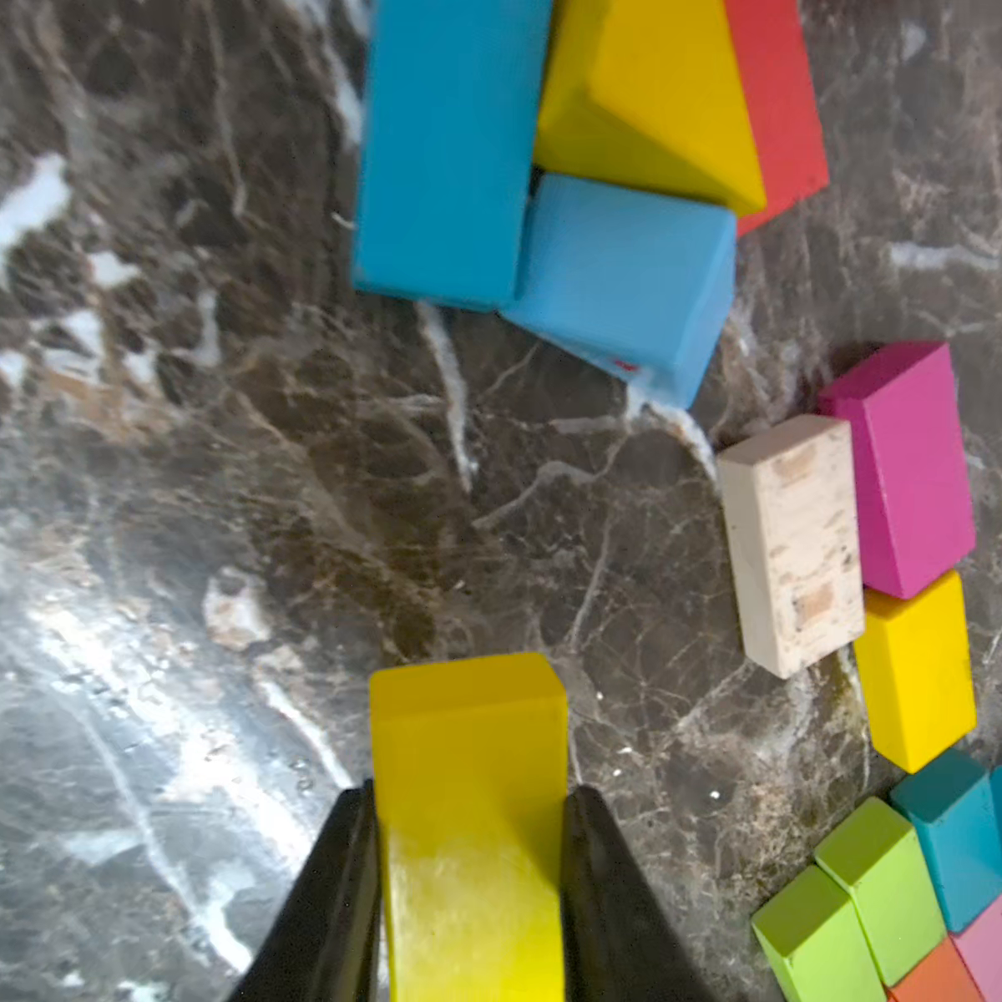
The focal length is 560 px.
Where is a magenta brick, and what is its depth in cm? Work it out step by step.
Pixel: (893, 394)
Opposite edges: (878, 351), (925, 586)
Size in pixels = √((925 - 878)² + (586 - 351)²) = 240 px
True size ≈ 6.4 cm
Distance = focal length × true size / size in pixels = 560 × 6.4 / 240 = 14.9 cm
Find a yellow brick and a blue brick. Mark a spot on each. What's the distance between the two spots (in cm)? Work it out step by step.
Yellow brick: at (642, 106), depth ≈ 9.0 cm
Blue brick: at (458, 57), depth ≈ 9.3 cm
Difference across the image ≈ 3.1 cm
Depth difference = 9.3 - 9.0 = 0.3 cm
Distance = √(difference across the image² + depth difference²) = √(3.1² + 0.3²) = 3.1 cm
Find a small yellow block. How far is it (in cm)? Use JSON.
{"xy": [915, 673], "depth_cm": 16.7}
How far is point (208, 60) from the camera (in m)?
0.10
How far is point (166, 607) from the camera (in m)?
0.11
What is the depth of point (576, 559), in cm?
13.9
